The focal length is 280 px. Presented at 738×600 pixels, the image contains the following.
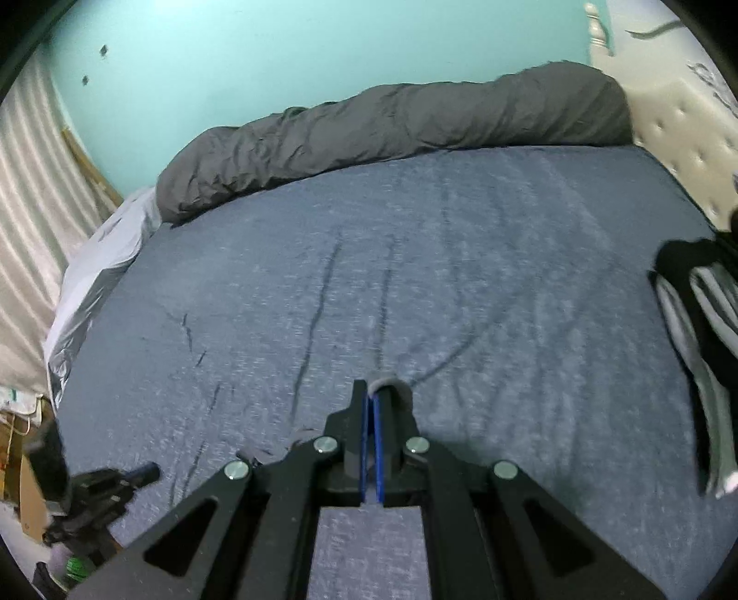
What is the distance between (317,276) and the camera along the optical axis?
1.702 feet

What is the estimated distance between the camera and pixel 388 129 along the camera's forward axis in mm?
722

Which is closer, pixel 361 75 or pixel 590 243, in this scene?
pixel 590 243

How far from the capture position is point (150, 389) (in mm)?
457

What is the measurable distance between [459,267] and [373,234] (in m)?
0.195

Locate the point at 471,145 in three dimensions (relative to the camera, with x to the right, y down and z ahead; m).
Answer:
(0.300, -0.496, 0.688)

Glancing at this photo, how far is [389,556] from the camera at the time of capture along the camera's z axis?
22.5cm

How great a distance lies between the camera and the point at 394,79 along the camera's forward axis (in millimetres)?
808

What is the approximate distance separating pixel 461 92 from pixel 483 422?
911 mm

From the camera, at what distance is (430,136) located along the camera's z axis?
0.694m

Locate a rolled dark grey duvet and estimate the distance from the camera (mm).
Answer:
(391,124), 719 mm

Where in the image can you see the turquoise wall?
(276,51)

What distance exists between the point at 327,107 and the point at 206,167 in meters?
0.493

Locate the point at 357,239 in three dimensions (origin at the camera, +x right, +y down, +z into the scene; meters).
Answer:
(-0.024, -0.151, 0.559)

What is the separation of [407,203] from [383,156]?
0.921ft

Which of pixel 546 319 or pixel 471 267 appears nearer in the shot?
pixel 546 319

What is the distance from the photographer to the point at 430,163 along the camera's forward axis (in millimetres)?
699

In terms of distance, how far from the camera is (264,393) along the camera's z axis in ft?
1.297

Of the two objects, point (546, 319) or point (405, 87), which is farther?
point (405, 87)
